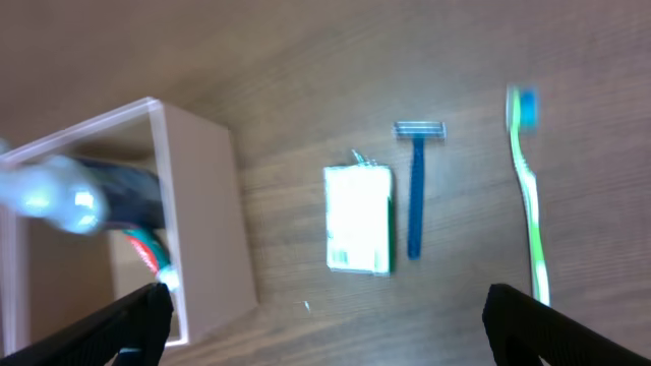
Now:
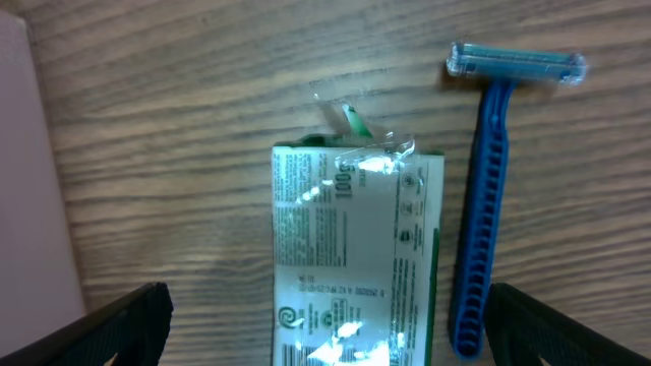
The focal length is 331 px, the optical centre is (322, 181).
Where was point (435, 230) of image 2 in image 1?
[388, 198]
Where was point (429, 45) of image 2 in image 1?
[390, 124]
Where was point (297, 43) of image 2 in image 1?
[335, 128]
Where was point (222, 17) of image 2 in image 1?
[305, 121]
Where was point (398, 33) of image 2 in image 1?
[377, 120]
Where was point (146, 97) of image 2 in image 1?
[275, 155]
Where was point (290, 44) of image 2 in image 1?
[333, 129]
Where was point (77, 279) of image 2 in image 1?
[246, 234]
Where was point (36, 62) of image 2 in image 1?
[232, 145]
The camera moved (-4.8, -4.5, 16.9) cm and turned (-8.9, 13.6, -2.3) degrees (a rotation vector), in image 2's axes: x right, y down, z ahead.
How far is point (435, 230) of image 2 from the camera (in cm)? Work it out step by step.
In image 1: (388, 198)
Lens distortion: small
With the camera's turn undone = (388, 198) rotated by (8.9, -13.6, 2.3) degrees = (309, 147)
Disparity in x = 309 - 435 = -126 px
Pixels from centre = 309 - 322 = -13 px
Depth = (focal length * move right - pixels from centre * move ahead) / disparity = (331 * (-4.8) - (-13) * 16.9) / (-126) = (-1588.8 - (-219.7)) / (-126) = -1369.1 / (-126) = 10.9 cm
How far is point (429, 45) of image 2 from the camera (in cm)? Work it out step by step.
In image 1: (390, 124)
Lens distortion: small
With the camera's turn undone = (390, 124) rotated by (8.9, -13.6, 2.3) degrees = (315, 72)
Disparity in x = 315 - 429 = -114 px
Pixels from centre = 315 - 322 = -7 px
Depth = (focal length * move right - pixels from centre * move ahead) / disparity = (331 * (-4.8) - (-7) * 16.9) / (-114) = (-1588.8 - (-118.3)) / (-114) = -1470.5 / (-114) = 12.9 cm
